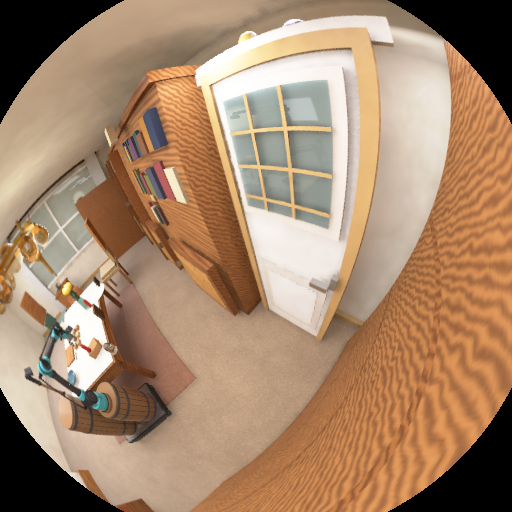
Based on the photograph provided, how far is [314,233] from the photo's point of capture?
81.4 cm

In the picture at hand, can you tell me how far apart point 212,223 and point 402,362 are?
3.873ft

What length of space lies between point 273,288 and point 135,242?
13.471ft

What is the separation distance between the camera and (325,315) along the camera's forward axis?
1.202m

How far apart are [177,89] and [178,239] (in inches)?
62.74

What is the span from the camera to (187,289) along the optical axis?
2.448 m

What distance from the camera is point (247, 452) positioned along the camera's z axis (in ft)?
2.847

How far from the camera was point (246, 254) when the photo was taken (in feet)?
5.022

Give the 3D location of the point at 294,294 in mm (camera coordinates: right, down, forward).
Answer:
(298, 298, 1300)

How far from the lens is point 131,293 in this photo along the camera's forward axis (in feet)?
8.402

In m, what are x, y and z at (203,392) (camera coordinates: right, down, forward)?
(-0.559, 1.454, 1.388)

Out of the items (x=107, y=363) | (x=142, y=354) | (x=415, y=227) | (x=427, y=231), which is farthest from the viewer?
(x=142, y=354)

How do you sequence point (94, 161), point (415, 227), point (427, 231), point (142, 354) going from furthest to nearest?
point (94, 161), point (142, 354), point (415, 227), point (427, 231)

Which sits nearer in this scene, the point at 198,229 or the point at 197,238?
the point at 198,229

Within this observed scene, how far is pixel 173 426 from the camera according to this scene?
107.2 cm

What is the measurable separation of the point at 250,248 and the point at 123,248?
13.369ft

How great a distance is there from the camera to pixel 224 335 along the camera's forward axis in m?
1.860

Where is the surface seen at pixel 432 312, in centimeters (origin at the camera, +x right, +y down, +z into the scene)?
(42.0, 13.5, 24.2)

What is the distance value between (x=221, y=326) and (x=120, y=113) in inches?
123.76

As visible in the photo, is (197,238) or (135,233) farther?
(135,233)

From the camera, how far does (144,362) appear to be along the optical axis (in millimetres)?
1647

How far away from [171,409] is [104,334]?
1.106 metres

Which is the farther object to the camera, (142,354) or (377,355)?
(142,354)
